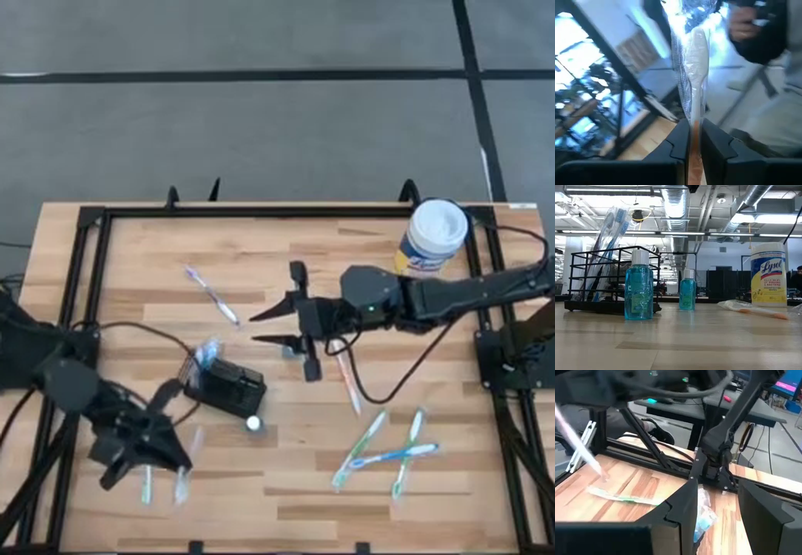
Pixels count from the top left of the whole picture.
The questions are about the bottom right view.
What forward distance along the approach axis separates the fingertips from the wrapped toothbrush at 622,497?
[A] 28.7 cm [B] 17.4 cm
[A] 28.7 cm

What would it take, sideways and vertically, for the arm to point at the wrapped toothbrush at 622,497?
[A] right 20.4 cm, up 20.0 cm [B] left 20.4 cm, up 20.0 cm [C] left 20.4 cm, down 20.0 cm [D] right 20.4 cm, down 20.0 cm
[C] left 20.4 cm, down 20.0 cm

